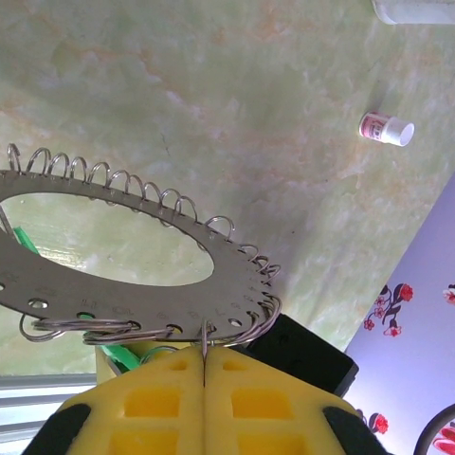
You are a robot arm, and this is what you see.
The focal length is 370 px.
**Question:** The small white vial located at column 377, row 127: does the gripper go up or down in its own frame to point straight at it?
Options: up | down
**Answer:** down

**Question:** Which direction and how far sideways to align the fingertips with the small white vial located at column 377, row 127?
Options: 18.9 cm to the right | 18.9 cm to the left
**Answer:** 18.9 cm to the right

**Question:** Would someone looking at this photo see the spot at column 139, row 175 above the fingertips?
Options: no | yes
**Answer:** yes

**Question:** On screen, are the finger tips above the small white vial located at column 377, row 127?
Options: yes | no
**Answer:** no

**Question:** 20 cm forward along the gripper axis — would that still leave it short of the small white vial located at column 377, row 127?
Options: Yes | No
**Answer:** Yes

